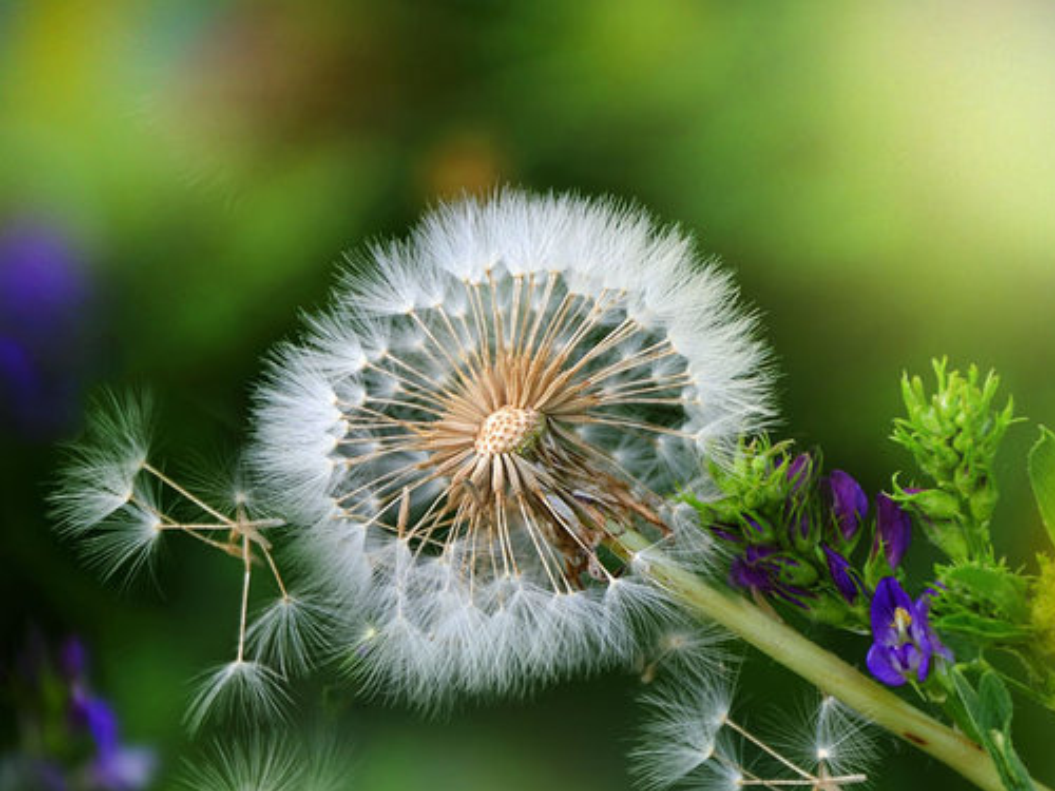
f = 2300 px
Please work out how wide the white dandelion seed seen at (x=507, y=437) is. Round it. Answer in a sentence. The white dandelion seed seen at (x=507, y=437) measures 6 cm across.
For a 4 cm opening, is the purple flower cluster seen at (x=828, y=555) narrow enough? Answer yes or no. yes
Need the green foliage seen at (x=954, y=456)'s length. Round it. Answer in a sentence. Tip to tip, the green foliage seen at (x=954, y=456) measures about 2 cm.
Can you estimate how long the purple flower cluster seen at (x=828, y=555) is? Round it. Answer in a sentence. The physical length of the purple flower cluster seen at (x=828, y=555) comes to roughly 3 cm.
